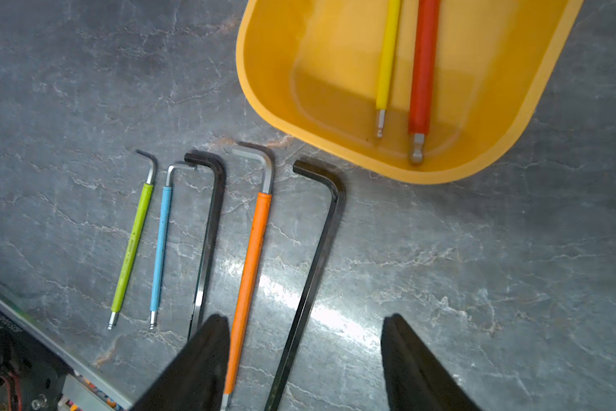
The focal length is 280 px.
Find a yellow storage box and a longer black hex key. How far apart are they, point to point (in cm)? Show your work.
Yellow storage box: pixel (268, 64), depth ≈ 19.5 cm
Longer black hex key: pixel (313, 268), depth ≈ 21.4 cm
Offset across the image ≈ 14.5 cm
Depth offset = 21.4 - 19.5 = 1.9 cm
Straight-line distance = √(offset across the image² + depth offset²) = √(14.5² + 1.9²) = 14.6 cm
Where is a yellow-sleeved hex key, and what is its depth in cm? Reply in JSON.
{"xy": [389, 43], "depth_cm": 20.3}
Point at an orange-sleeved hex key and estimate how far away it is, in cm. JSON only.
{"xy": [251, 268], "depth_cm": 22.6}
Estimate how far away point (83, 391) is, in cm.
28.5
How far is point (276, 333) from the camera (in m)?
0.23
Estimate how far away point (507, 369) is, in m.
0.18
